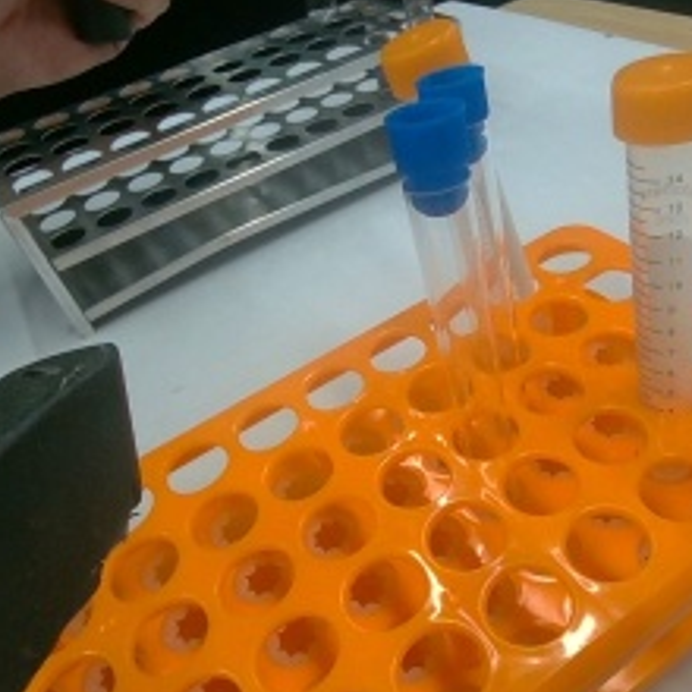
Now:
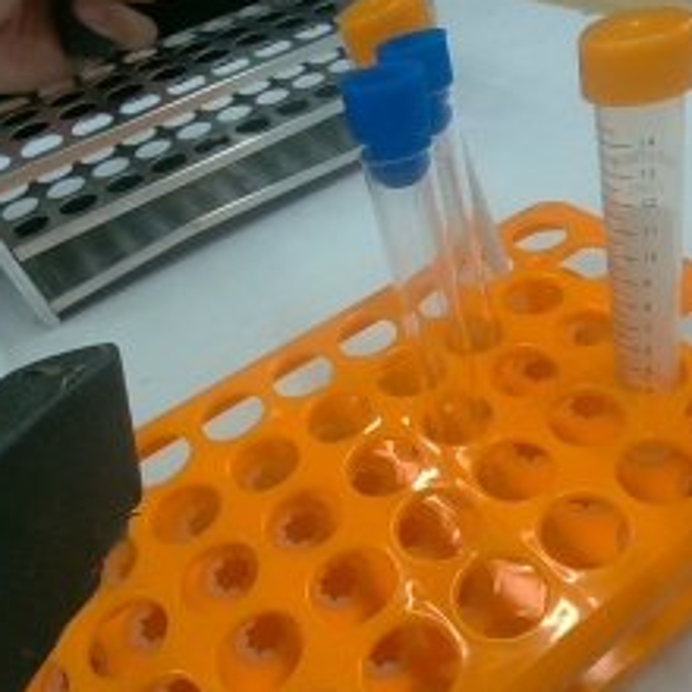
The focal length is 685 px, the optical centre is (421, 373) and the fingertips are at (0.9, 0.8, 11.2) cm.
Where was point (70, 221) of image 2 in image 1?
[106, 234]
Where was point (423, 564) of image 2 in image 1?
[452, 573]
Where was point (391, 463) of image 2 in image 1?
[420, 476]
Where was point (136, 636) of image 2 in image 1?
[173, 637]
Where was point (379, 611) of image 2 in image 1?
[409, 618]
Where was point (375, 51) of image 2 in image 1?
[417, 86]
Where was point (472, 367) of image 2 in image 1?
[499, 385]
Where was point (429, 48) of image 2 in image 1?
[468, 84]
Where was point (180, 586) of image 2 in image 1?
[219, 590]
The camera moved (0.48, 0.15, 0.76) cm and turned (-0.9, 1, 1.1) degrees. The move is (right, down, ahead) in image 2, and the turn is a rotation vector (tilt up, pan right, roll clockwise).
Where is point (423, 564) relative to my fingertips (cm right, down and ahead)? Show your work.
In image 1: (452, 573)
Lens distortion: small
With the camera's turn undone = (452, 573) rotated by (0.9, -1, -1.1) degrees = (444, 561)
Shift in x = 444 - 423 = 21 px
Pixels from centre = 444 - 421 = 23 px
Depth = (focal length · move right - pixels from centre · move ahead) / shift = (685 · 0.48 - 23 · 0.76) / 21 = (328.8 - 17.48) / 21 = 311.32 / 21 = 14.8 cm
Right of the camera = (x - centre x) · depth / focal length = (423 - 421) · 14.8 / 685 = 0.0 cm
Down from the camera = (y - centre y) · depth / focal length = (564 - 373) · 14.8 / 685 = 4.1 cm
Offset = (right, down, depth) - fingertips = (0.0, 4.1, 14.8) - (0.9, 0.8, 11.2) = (-0.9, 3.3, 3.6) cm
Between the fingers? no
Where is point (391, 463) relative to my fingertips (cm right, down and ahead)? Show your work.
In image 1: (420, 476)
Lens distortion: small
With the camera's turn undone = (420, 476) rotated by (0.9, -1, -1.1) degrees = (410, 465)
Shift in x = 410 - 391 = 19 px
Pixels from centre = 410 - 421 = -11 px
Depth = (focal length · move right - pixels from centre · move ahead) / shift = (685 · 0.48 - (-11) · 0.76) / 19 = (328.8 - (-8.36)) / 19 = 337.16 / 19 = 17.7 cm
Right of the camera = (x - centre x) · depth / focal length = (391 - 421) · 17.7 / 685 = -0.8 cm
Down from the camera = (y - centre y) · depth / focal length = (463 - 373) · 17.7 / 685 = 2.3 cm
Offset = (right, down, depth) - fingertips = (-0.8, 2.3, 17.7) - (0.9, 0.8, 11.2) = (-1.7, 1.5, 6.5) cm
Between the fingers? no
